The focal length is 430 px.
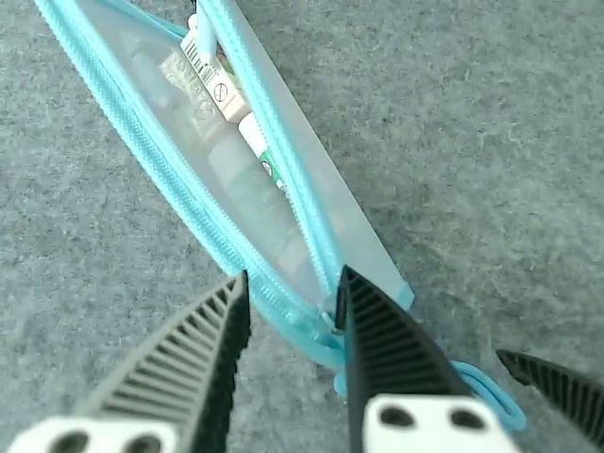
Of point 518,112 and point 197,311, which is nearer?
point 197,311

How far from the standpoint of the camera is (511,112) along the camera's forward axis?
0.248 m

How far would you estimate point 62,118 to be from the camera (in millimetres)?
245

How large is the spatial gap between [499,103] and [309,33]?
0.119 meters

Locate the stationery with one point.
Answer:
[223,104]

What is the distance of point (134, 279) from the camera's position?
0.754ft

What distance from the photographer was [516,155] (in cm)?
24.3

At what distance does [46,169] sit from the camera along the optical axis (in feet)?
0.788

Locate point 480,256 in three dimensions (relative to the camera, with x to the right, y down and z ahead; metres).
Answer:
(0.099, 0.013, 0.233)

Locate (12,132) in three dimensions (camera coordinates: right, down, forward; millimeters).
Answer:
(-163, -57, 244)

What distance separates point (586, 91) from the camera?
25.1 centimetres

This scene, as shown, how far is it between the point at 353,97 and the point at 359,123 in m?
0.016

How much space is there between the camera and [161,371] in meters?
0.089

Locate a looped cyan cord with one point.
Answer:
[480, 386]

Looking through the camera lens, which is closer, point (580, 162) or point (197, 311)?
point (197, 311)

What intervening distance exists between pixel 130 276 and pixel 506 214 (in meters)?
0.208

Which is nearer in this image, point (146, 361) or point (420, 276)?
point (146, 361)

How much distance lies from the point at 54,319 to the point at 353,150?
186 millimetres

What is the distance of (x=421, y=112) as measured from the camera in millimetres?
247
